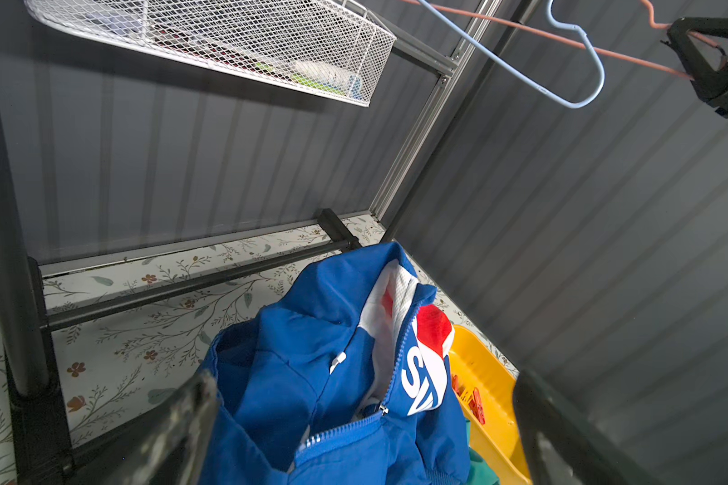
1. Is the blue jacket at pixel column 341, row 408 beyond where the jaws end up after a 0.2 m advance along their pointing direction? (Y/N)
N
2. In the camera's picture, would you move the gripper up or down to point at the blue jacket at pixel column 341, row 408?
down
3. In this picture, the blue jacket at pixel column 341, row 408 is left of the gripper or right?
left
